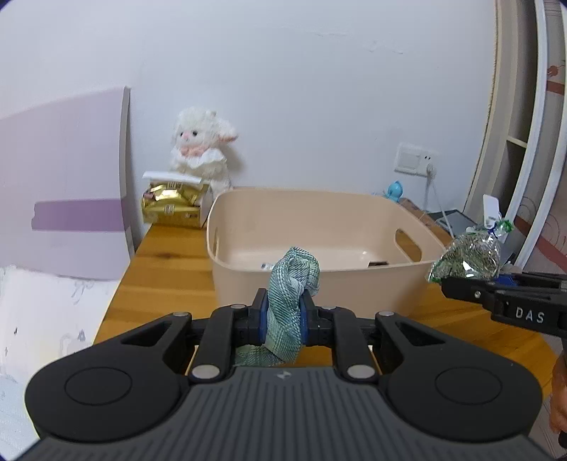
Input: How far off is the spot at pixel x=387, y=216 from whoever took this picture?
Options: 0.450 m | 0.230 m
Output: 0.450 m
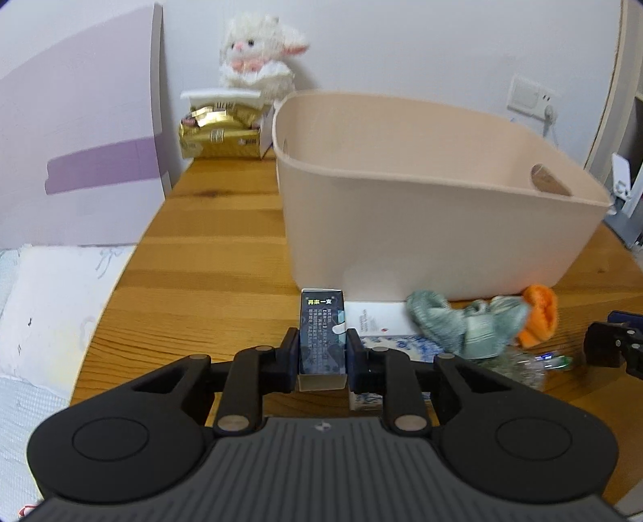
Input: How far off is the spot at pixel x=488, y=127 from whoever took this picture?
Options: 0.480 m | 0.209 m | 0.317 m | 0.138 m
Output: 0.317 m
